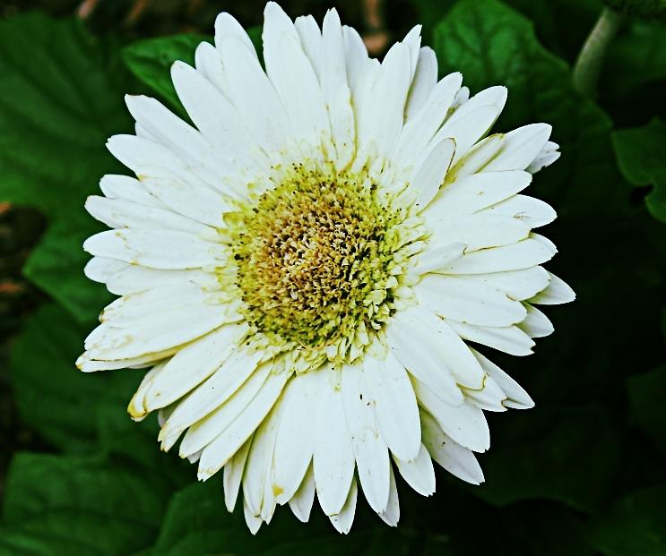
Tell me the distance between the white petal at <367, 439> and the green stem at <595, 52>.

9.5 centimeters.

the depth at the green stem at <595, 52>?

26.5 centimeters.

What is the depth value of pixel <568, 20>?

31.2 centimeters.

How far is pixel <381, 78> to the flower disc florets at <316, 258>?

3.9 centimeters.

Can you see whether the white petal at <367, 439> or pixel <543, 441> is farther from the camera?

Pixel <543, 441>.

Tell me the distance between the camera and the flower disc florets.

25.3 centimeters.

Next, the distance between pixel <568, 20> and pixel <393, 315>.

11.1 centimeters.

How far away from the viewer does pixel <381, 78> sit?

23.5 centimeters.

